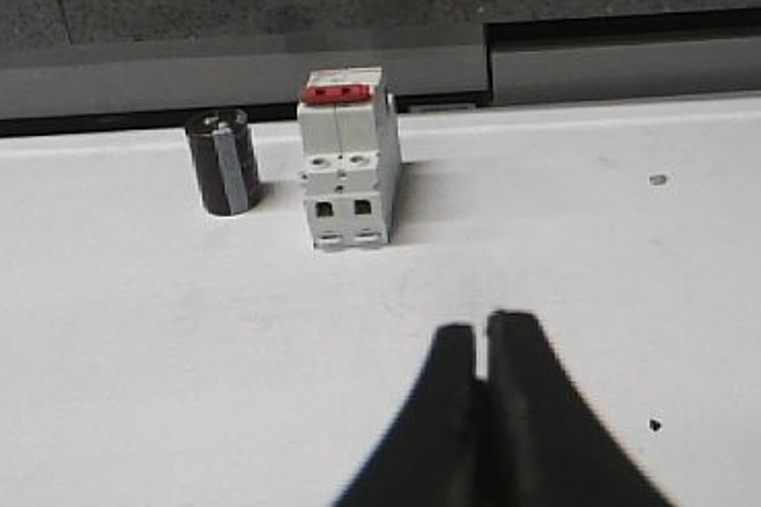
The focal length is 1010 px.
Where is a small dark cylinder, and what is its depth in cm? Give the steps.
Location: (219, 132)
Opposite edges: (212, 110), (235, 212)
Apparent span = √((235 - 212)² + (212 - 110)²) = 105 px
Actual span ≈ 5.1 cm
Depth = focal length · actual span / apparent span = 1010 · 5.1 / 105 = 49.1 cm
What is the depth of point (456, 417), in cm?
9.0
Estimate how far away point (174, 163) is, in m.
0.55
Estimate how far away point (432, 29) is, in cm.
57.3
